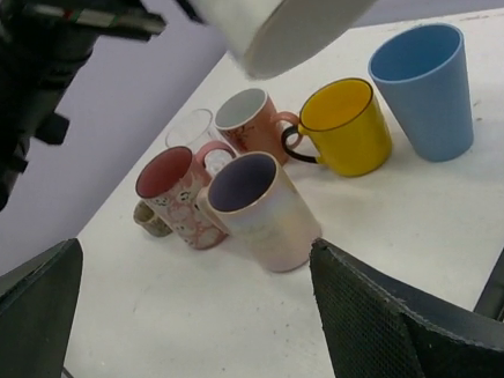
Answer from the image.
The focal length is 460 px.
orange-pink mug pixel: [250, 117]
beige mug pixel: [264, 212]
pink patterned mug (x, y): [180, 194]
the blue tumbler distance from lens: 16.6 inches
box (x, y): not in the image
